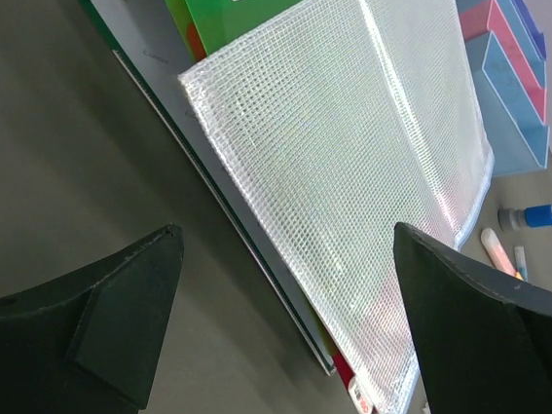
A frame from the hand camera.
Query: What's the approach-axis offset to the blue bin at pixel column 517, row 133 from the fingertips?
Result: Around 252 millimetres.
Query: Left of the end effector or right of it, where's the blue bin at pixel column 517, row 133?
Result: Right.
